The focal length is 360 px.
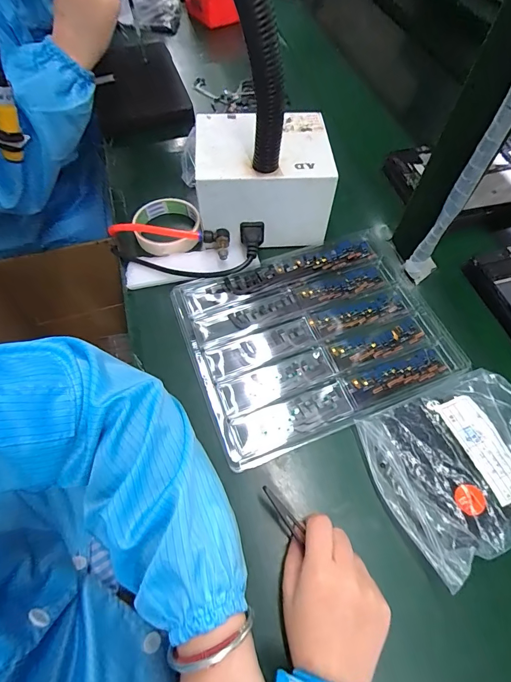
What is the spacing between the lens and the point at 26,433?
23.8 cm

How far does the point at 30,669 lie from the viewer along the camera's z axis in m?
0.278

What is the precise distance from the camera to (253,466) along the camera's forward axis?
33.0 cm

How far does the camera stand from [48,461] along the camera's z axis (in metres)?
0.263

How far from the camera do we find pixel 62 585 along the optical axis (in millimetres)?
356

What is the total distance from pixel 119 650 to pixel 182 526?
10.61 inches

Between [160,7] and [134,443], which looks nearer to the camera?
[134,443]

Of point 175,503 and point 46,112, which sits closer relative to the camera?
point 175,503

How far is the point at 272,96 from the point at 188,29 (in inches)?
27.95

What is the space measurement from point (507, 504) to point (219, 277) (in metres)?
0.364

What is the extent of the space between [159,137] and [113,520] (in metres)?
0.589

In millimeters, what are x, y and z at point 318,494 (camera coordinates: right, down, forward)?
(58, 140, 323)

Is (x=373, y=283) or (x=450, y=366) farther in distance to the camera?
(x=373, y=283)

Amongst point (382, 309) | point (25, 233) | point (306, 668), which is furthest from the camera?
point (25, 233)

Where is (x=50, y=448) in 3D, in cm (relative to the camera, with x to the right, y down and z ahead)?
(-14.5, 7.6, 25.5)

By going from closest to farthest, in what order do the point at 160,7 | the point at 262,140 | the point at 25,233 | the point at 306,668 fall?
1. the point at 306,668
2. the point at 262,140
3. the point at 25,233
4. the point at 160,7

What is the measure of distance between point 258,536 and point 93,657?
0.816 feet

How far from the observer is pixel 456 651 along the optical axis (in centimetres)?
26.8

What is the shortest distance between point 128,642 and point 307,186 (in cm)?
54.8

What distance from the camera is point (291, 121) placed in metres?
0.441

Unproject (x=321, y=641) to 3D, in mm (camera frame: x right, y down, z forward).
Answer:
(46, 205, 240)

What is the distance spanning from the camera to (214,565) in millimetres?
251

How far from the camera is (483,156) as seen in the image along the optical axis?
1.043ft
